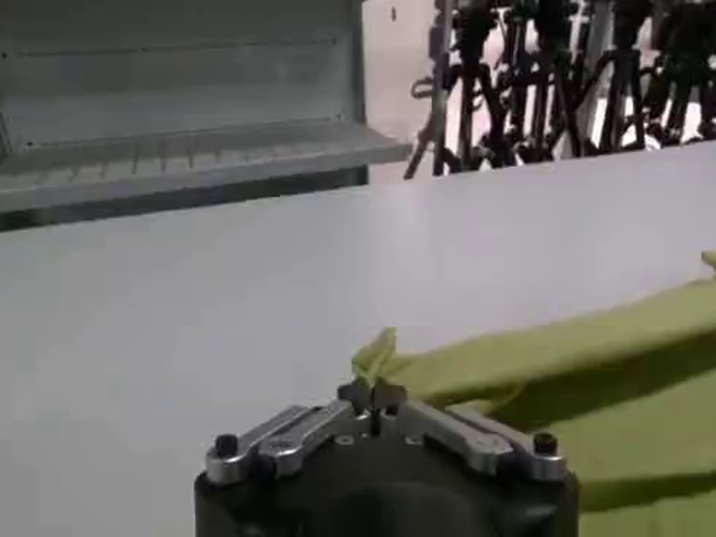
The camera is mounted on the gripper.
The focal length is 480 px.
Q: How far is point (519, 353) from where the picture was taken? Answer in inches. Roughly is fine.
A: 10 in.
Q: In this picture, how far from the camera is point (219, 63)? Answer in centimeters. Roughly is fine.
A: 121 cm.
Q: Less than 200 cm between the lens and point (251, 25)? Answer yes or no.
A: Yes.
